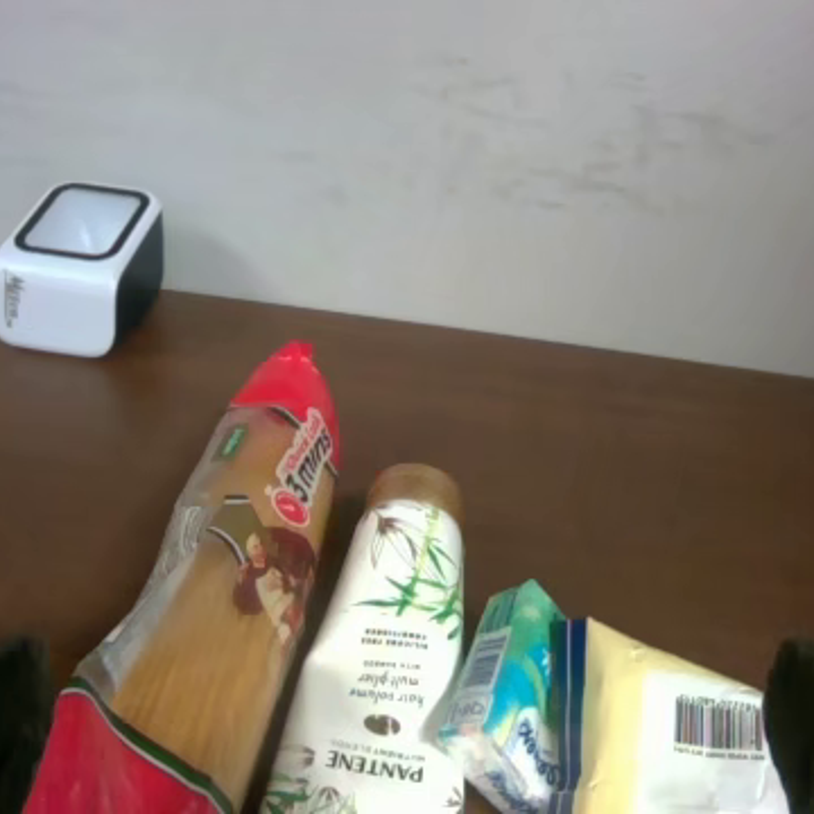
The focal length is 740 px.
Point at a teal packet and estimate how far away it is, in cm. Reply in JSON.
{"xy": [498, 738], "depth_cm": 23.7}
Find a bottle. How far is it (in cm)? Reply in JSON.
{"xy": [362, 765], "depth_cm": 24.1}
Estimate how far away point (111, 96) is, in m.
0.563
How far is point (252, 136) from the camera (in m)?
0.570
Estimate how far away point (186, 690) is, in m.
0.225
